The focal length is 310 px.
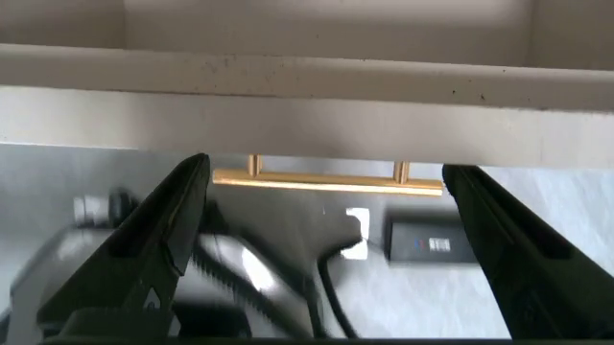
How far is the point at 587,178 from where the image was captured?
68.6 centimetres

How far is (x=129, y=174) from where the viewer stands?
0.681 metres

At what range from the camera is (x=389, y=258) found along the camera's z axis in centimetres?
66.3

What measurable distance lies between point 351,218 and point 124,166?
1.662ft

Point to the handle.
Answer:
[326, 180]

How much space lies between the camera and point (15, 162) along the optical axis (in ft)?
2.233

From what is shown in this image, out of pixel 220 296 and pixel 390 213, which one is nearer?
pixel 220 296

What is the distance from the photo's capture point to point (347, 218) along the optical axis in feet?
2.274

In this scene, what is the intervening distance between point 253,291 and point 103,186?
1.550 feet

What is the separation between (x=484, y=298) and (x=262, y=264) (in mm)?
563

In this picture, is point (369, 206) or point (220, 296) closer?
point (220, 296)

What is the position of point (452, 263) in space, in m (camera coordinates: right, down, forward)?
(0.311, 0.191, 0.663)

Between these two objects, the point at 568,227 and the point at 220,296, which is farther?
the point at 568,227

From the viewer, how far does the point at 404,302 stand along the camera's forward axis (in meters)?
0.726

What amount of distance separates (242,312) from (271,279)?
62 millimetres

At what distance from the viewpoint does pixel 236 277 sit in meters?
0.436

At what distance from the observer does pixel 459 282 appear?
0.710 m

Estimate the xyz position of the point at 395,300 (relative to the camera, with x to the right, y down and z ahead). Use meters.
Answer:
(0.208, 0.296, 0.726)
